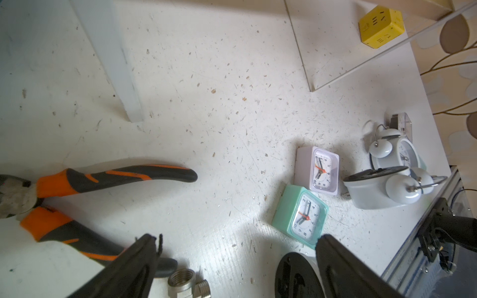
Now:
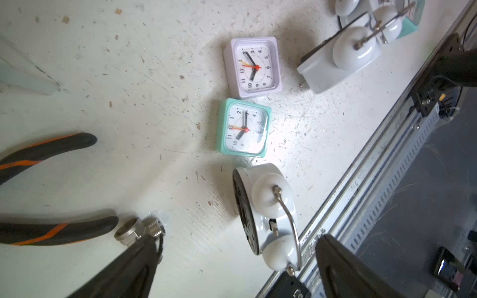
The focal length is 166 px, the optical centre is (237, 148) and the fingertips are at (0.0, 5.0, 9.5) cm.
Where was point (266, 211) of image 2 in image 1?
out of view
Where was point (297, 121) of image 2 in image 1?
[335, 224]
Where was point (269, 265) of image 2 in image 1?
out of view
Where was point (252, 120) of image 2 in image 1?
[311, 211]
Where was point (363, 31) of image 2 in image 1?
[413, 181]
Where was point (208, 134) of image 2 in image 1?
[270, 208]
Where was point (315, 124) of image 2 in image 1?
[348, 233]
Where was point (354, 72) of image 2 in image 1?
[401, 206]
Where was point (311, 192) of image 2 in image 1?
out of view
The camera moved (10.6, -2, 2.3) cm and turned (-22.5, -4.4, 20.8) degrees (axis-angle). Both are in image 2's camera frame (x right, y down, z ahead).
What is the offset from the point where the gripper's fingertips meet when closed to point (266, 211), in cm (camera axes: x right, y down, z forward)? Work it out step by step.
Same point in image 1: out of view, so can't triangulate
Estimated depth ~ 13.5 cm
Right of the camera ~ 2.4 cm
Down from the camera ~ 4.8 cm
Offset = (right, down, depth) - fingertips = (2.4, 4.8, 13.5) - (0.0, 5.0, 9.5) = (2.4, -0.2, 4.0) cm
If I closed now, would that point be between the fingertips? no
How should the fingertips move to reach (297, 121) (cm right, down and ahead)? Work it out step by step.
Same point in image 1: (335, 224)
Lens distortion: small
Corrected for the turn = (335, 224) rotated by (22.5, 4.4, -20.8) degrees = (356, 117)
Disparity in x = 356 - 297 = 59 px
Pixels from centre = 356 - 237 = 119 px
Depth = (focal length * move right - pixels from centre * move ahead) / disparity = (166 * 10.6 - 119 * 2.3) / 59 = (1759.6 - 273.7) / 59 = 1485.9 / 59 = 25.2 cm
Right of the camera = (x - centre x) * depth / focal length = (297 - 237) * 25.2 / 166 = 9.1 cm
Down from the camera = (y - centre y) * depth / focal length = (121 - 148) * 25.2 / 166 = -4.1 cm
Offset = (right, down, depth) - fingertips = (9.1, -4.1, 25.2) - (0.0, 5.0, 9.5) = (9.1, -9.1, 15.7) cm
If I closed now, would that point be between the fingertips? no
